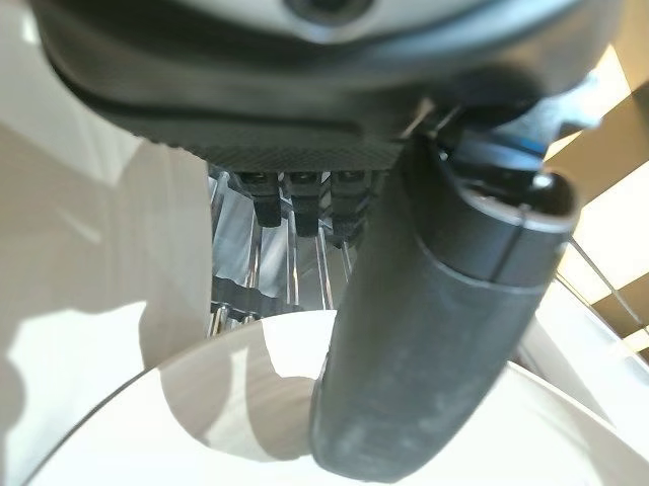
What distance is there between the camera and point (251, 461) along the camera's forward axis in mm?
105

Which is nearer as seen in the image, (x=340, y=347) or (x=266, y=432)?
(x=340, y=347)

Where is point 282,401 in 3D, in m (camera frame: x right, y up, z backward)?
(-0.021, -0.056, -0.118)

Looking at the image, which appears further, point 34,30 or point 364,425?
point 34,30

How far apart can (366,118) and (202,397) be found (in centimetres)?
10.5

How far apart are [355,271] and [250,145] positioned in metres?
0.034

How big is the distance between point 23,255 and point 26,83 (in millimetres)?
63

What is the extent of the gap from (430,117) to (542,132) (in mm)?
18

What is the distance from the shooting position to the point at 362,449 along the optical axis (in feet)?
0.264

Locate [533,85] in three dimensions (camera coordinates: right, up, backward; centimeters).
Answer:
(3.1, 2.7, -4.8)

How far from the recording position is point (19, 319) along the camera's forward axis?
9.7 centimetres

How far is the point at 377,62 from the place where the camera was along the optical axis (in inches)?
1.72

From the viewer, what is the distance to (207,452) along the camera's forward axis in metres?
0.102

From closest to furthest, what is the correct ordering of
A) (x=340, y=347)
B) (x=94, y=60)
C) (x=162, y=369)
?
(x=94, y=60)
(x=340, y=347)
(x=162, y=369)

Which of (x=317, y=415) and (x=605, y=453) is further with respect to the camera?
(x=605, y=453)

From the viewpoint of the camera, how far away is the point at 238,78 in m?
0.046

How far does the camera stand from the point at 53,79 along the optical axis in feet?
0.380

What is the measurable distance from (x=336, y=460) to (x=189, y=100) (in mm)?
92

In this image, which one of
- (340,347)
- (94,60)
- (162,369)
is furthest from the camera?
(162,369)

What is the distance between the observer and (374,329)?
62mm

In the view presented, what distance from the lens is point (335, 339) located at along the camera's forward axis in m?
0.074

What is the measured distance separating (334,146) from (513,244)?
0.125ft

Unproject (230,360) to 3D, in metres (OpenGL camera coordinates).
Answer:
(-0.041, -0.040, -0.117)
